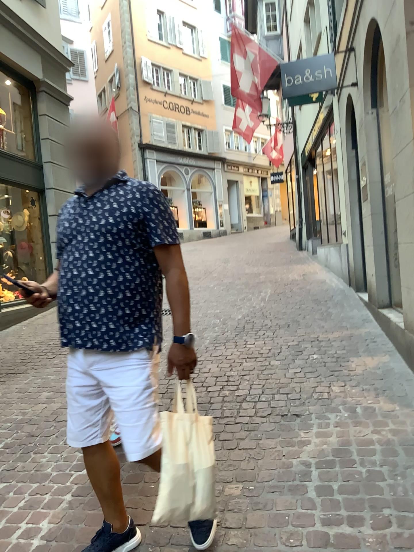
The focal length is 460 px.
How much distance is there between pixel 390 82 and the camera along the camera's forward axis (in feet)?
10.5

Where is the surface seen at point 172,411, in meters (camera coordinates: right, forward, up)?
(-0.11, 1.56, -0.48)

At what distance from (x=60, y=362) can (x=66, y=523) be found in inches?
99.6

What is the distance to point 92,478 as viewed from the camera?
1.80 meters

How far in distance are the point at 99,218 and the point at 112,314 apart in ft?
1.18

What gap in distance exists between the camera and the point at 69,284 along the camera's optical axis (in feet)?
5.49

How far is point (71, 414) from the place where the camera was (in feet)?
5.77

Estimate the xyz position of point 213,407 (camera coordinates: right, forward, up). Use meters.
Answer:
(0.05, 3.09, -0.93)

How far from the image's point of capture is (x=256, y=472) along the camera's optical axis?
225 centimetres

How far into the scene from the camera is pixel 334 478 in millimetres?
2129

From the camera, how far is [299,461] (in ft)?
7.54

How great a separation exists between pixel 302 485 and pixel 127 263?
1327mm

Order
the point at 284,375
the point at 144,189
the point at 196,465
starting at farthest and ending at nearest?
the point at 284,375 → the point at 144,189 → the point at 196,465

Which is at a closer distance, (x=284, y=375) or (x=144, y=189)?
(x=144, y=189)

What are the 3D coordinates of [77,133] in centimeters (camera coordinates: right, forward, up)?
(-50, 178, 53)

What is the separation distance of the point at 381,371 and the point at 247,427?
1.27 metres

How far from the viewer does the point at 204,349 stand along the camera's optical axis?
446 cm

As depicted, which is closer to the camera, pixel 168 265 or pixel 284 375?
pixel 168 265

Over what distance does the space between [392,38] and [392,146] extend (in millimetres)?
707

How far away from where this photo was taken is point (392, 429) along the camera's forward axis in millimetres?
2533

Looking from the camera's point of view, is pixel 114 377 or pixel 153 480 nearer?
pixel 114 377

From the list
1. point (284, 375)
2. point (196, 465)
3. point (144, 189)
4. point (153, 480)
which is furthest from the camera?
point (284, 375)

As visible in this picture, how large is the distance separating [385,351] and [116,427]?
109 inches
